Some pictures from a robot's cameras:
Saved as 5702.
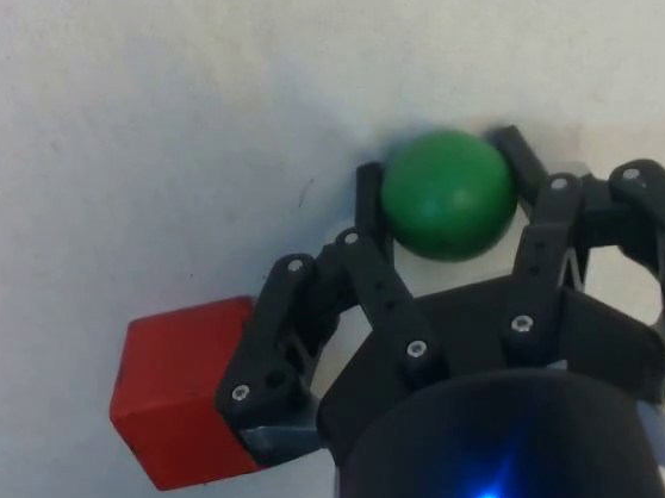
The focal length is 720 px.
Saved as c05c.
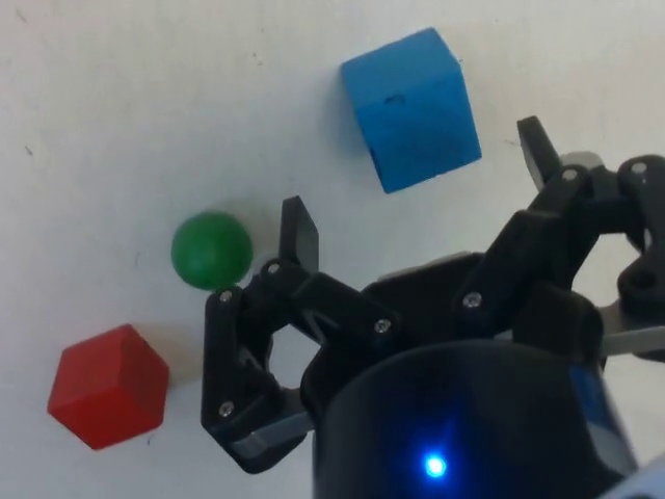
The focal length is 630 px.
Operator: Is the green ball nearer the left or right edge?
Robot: left
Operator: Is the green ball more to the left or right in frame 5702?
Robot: right
